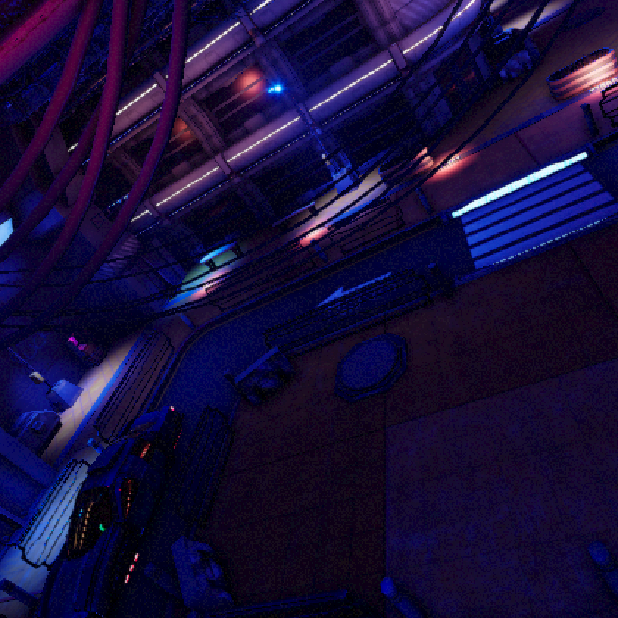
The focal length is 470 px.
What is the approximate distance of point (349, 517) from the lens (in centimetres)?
932

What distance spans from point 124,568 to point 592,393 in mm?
10301

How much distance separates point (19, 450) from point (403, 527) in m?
14.2

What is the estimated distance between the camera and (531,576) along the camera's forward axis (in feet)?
22.7

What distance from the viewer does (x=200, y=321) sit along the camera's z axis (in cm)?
2086

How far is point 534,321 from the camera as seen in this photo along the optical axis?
1005 cm

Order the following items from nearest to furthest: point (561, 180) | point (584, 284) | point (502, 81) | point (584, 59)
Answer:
1. point (584, 284)
2. point (561, 180)
3. point (584, 59)
4. point (502, 81)

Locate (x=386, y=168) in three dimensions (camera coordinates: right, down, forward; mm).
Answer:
(3376, -6172, 19769)

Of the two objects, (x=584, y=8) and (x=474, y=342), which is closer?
(x=474, y=342)

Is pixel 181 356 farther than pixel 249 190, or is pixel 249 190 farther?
pixel 249 190

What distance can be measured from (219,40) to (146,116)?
5.63 metres

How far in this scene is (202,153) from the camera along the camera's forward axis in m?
23.9

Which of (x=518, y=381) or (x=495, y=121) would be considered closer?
(x=518, y=381)

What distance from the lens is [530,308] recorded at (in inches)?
409

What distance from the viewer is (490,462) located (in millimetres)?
8423

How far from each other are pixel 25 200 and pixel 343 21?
55.3 feet

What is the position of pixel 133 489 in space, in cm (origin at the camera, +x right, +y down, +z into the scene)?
(-427, 429, 1222)

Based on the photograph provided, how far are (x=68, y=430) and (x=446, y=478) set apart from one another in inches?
663

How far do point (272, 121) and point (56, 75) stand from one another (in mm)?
9584

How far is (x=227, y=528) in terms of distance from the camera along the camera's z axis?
1095cm

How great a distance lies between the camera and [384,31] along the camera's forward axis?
748 inches

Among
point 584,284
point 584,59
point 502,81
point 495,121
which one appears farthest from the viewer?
point 502,81

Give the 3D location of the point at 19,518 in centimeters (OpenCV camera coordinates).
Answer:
(-908, 646, 1598)
